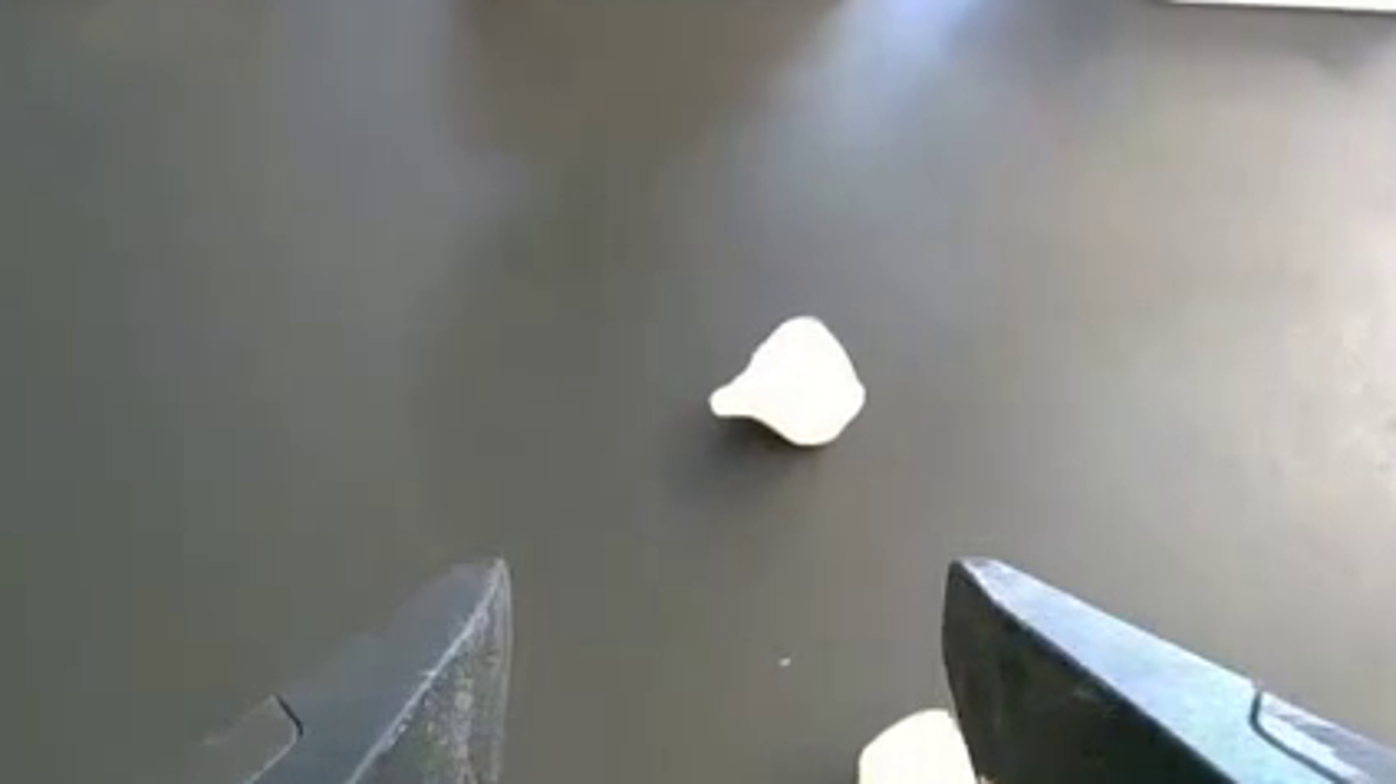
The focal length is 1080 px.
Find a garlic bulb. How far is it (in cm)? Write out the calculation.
Pixel: (795, 390)
Opposite edges: (755, 355), (836, 437)
Apparent size = √((836 - 755)² + (437 - 355)²) = 115 px
True size ≈ 3.2 cm
Distance from the camera = focal length × true size / apparent size = 1080 × 3.2 / 115 = 30.1 cm
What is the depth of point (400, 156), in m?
0.369
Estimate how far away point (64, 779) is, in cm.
23.0
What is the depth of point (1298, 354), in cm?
36.9
